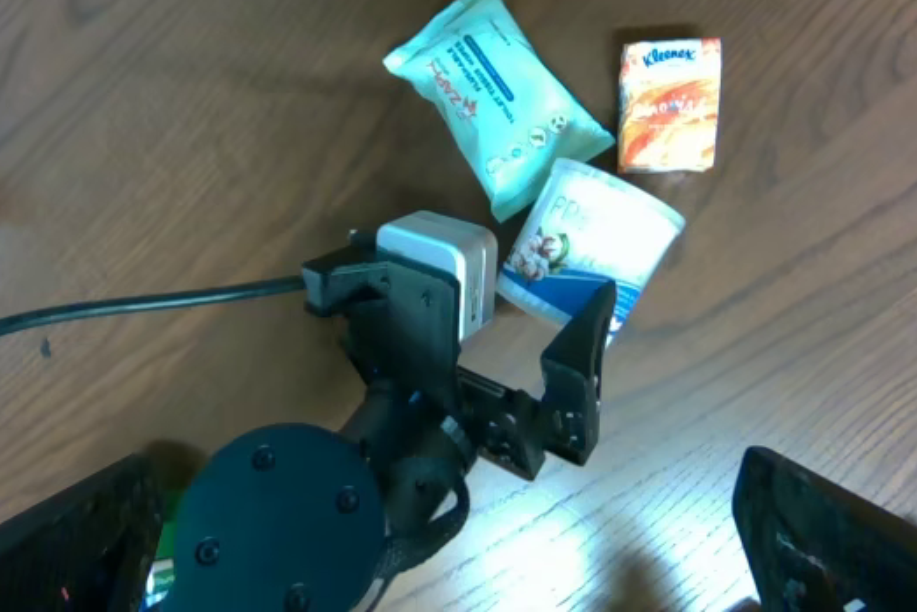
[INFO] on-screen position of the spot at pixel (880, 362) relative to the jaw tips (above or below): above
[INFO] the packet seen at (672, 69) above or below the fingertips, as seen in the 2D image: above
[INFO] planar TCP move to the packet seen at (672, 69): 13.2 centimeters right and 5.4 centimeters up
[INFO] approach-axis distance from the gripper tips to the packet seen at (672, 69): 27.6 centimeters
